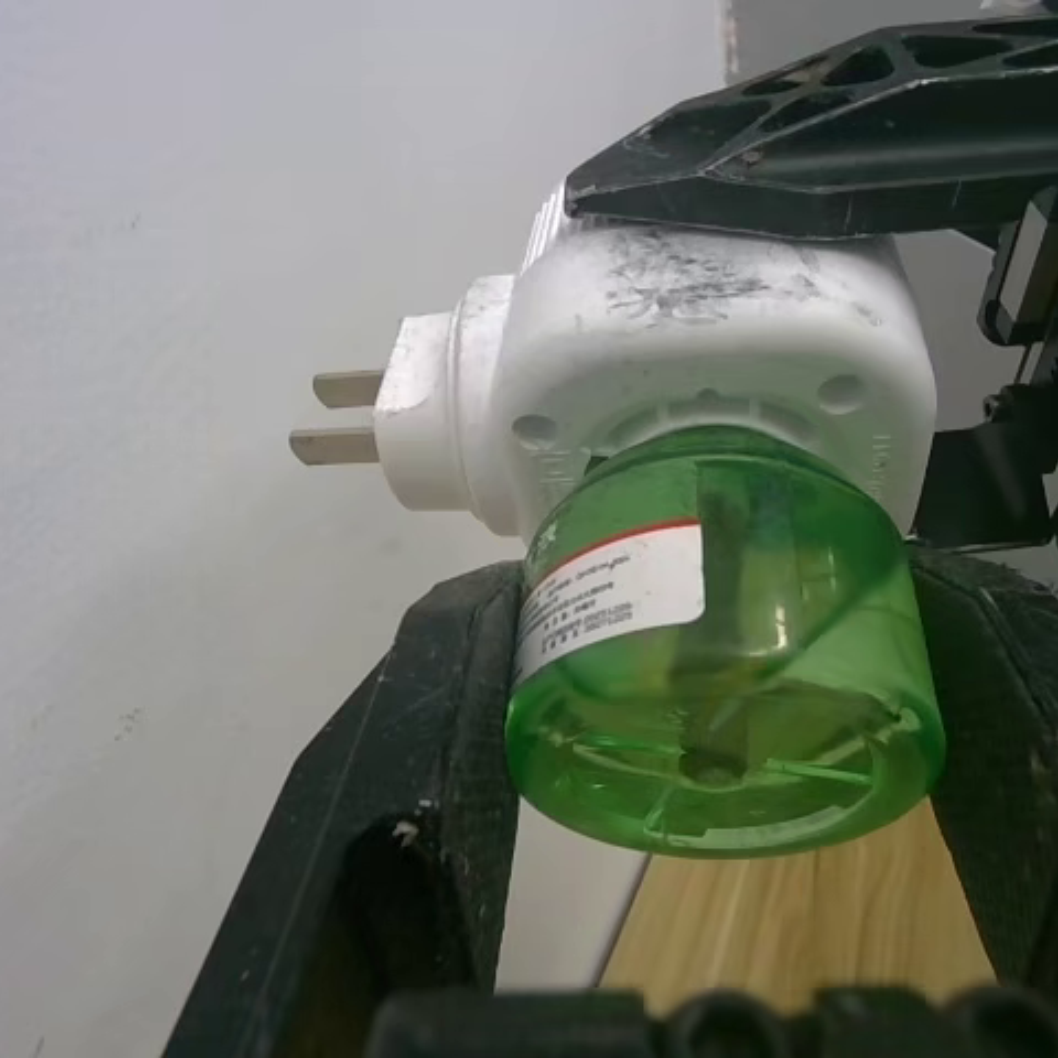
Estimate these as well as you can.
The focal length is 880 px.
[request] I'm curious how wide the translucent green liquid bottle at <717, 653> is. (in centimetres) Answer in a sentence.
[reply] The span of the translucent green liquid bottle at <717, 653> from edge to edge is 4 centimetres.
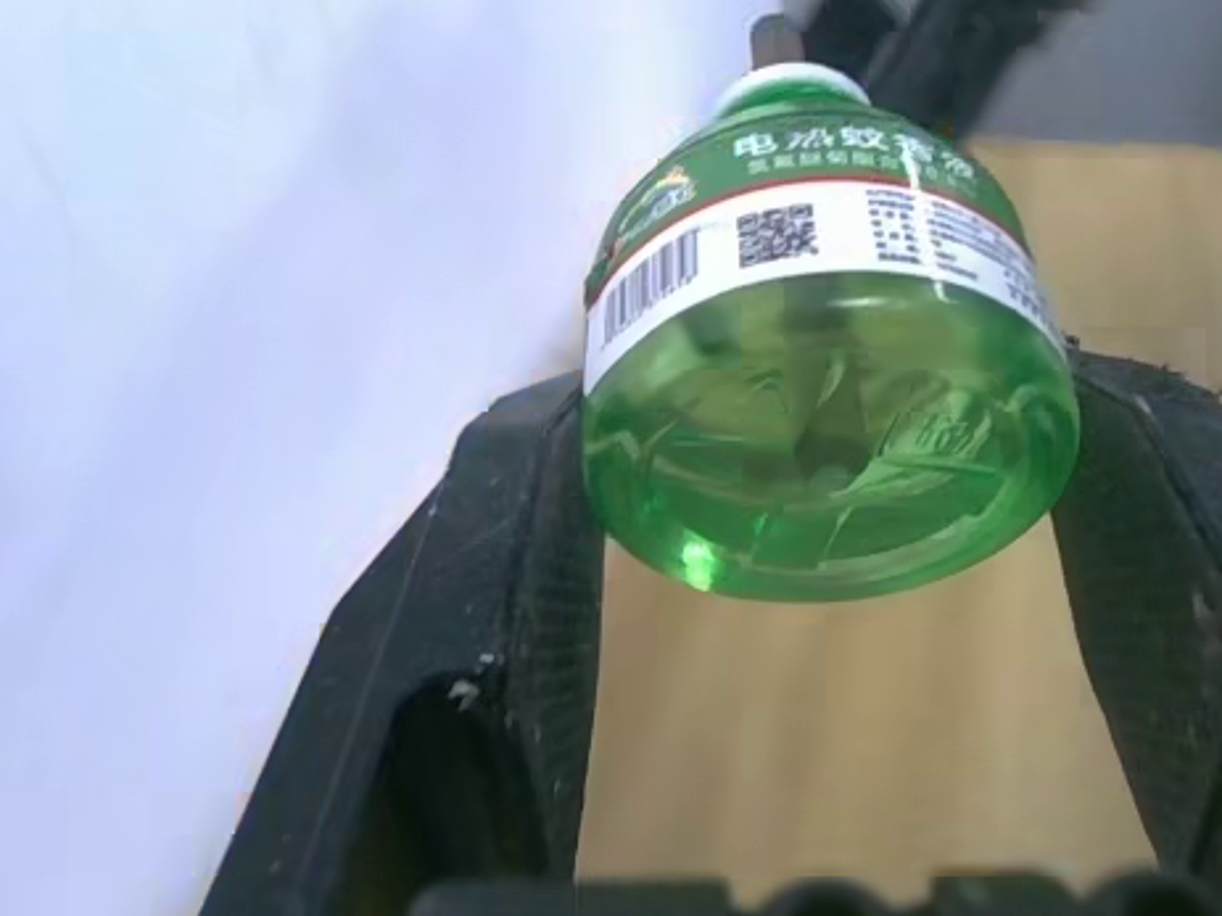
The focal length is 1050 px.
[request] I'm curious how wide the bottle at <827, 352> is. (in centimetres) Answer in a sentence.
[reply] The span of the bottle at <827, 352> from edge to edge is 4 centimetres.
